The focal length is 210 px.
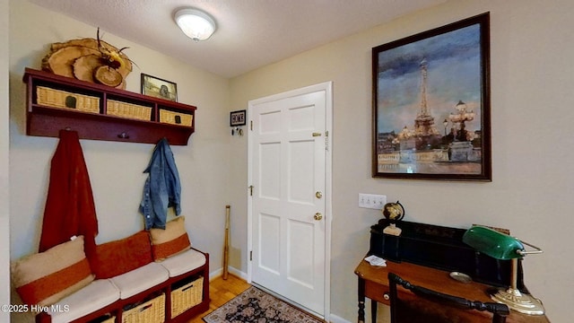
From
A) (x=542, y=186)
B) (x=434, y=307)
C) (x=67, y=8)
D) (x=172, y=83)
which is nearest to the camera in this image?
(x=434, y=307)

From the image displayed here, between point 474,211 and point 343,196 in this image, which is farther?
point 343,196

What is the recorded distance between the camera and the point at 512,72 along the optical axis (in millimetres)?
1269

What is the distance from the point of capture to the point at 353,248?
181 centimetres

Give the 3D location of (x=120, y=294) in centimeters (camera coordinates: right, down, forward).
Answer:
(-117, 94, 151)

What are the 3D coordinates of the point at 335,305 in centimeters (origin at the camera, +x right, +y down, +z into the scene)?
(43, 127, 189)

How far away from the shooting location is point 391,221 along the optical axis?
1567mm

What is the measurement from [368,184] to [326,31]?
1.32m

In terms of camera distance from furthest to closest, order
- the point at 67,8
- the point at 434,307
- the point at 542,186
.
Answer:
the point at 67,8 > the point at 542,186 > the point at 434,307

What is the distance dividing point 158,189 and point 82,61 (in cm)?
115

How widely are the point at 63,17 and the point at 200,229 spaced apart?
7.16ft

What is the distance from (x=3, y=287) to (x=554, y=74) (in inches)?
124

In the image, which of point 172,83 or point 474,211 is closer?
point 474,211

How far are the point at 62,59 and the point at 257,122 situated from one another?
1604 mm

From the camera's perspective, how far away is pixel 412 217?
157cm

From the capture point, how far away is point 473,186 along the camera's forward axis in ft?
4.50

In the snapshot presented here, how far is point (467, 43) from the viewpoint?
136 cm

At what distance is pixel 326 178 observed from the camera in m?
1.96

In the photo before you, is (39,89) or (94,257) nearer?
(39,89)

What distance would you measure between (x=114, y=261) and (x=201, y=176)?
3.59 feet

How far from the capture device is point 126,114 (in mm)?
1746

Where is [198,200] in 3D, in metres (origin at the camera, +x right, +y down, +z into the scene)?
(-1.03, 0.46, 2.50)

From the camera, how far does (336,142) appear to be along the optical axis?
1915 millimetres
